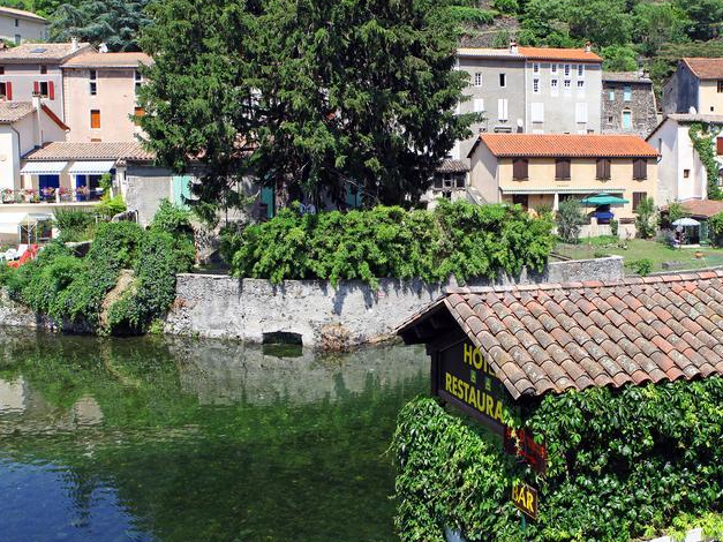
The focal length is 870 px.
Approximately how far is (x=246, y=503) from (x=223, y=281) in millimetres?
15405

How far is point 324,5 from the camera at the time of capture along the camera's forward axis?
98.1ft

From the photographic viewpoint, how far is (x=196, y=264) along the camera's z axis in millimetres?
35952

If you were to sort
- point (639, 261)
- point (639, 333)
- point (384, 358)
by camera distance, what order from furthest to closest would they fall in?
point (639, 261), point (384, 358), point (639, 333)

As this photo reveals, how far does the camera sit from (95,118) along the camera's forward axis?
51.7 metres

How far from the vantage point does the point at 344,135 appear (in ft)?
101

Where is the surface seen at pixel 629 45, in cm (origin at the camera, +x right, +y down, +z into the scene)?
(2287, -1931, 7219)

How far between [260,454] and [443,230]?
13.1 m

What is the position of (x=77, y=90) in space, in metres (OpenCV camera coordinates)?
(-16.17, -10.38, 51.52)

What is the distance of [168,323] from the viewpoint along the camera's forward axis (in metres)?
32.5

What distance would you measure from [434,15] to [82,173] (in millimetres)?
22037

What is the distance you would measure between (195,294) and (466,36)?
148ft

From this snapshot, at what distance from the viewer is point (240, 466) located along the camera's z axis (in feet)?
63.3

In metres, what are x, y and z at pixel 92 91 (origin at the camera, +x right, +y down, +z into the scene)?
(-15.40, -10.37, 51.72)

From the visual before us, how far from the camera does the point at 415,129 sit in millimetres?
32496

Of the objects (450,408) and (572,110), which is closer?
(450,408)

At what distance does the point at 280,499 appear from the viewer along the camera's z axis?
17.3 meters

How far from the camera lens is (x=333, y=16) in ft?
96.6

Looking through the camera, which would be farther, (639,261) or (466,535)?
(639,261)

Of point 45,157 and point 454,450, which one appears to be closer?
point 454,450

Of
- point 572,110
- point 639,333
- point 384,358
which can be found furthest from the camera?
point 572,110

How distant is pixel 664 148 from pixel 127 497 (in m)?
39.5

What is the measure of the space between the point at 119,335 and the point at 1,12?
48.0 metres
